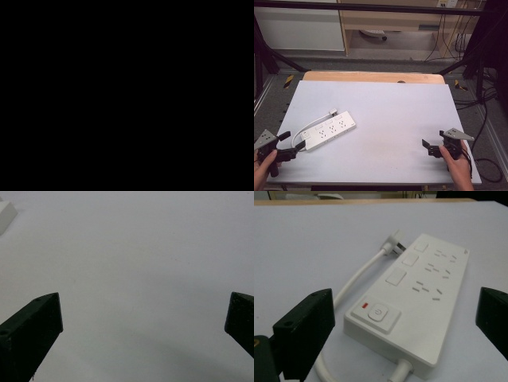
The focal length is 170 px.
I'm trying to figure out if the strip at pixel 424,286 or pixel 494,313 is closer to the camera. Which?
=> pixel 494,313
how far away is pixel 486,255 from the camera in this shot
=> about 31.6 cm
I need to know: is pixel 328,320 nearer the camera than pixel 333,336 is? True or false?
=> true
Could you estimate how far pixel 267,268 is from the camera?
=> about 21.7 cm
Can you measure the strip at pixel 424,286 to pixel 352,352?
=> about 10.1 cm
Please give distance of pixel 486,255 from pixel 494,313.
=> about 28.3 cm
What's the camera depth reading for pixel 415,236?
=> about 33.5 cm
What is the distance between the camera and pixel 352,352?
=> about 15.2 cm
